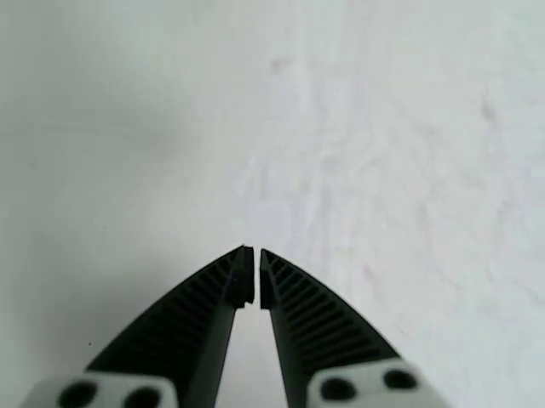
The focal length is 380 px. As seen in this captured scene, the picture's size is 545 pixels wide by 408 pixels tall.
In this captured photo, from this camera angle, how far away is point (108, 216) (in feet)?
0.707

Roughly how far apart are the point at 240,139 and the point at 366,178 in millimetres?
67

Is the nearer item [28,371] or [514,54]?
[514,54]

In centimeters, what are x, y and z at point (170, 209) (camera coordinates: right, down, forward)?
(-5.5, 0.3, 21.0)

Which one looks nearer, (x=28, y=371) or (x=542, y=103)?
(x=542, y=103)

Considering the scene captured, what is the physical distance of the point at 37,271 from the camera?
0.748 feet

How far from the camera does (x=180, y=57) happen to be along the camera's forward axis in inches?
7.67

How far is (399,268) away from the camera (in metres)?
0.197

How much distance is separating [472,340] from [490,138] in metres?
0.102

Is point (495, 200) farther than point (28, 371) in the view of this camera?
No

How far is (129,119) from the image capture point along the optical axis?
204mm

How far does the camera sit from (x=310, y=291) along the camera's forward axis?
108 mm

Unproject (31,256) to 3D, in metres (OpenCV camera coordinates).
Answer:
(-0.142, 0.031, 0.227)

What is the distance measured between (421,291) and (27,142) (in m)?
0.228

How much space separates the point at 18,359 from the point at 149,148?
162mm

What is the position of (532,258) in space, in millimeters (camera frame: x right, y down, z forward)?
(126, 27, 187)

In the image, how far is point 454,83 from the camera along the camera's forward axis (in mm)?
179

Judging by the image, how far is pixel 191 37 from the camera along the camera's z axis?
192 millimetres

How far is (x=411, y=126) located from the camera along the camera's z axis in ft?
0.605

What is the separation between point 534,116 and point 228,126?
0.472 ft

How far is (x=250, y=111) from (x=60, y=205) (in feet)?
0.399
